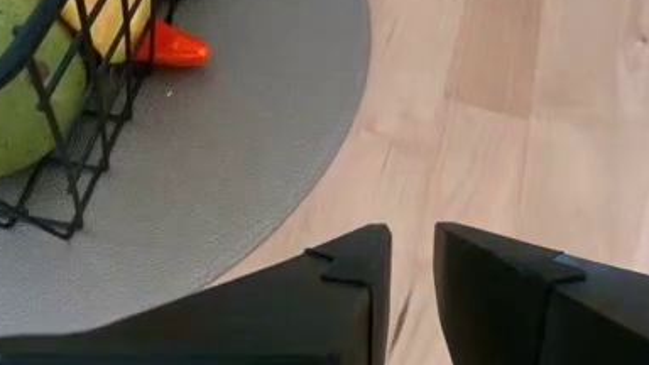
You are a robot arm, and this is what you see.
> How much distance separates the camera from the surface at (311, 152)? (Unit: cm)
Around 28.9 cm.
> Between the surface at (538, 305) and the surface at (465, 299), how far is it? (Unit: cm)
roughly 1.8 cm
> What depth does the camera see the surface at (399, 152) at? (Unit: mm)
It's 295 mm away.
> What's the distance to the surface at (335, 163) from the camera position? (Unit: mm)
Somewhere near 287 mm.
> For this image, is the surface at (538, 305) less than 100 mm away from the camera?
Yes.
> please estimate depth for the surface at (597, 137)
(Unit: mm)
Estimated at 304 mm.
